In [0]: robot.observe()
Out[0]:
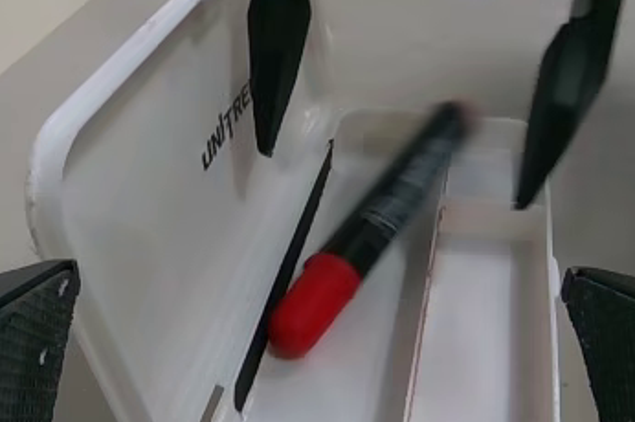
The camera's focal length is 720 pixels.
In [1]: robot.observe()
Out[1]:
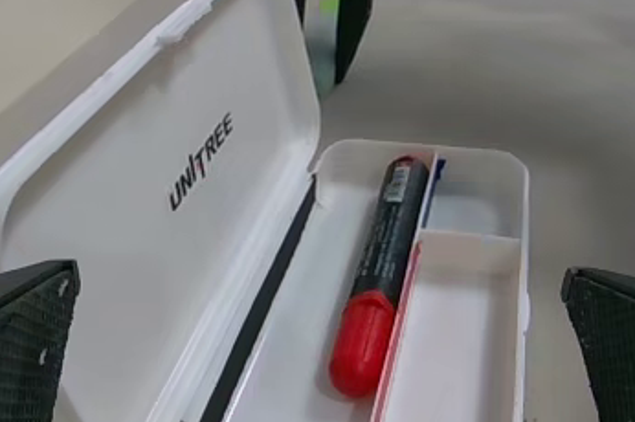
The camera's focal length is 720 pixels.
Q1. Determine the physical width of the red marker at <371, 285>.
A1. about 1.5 cm

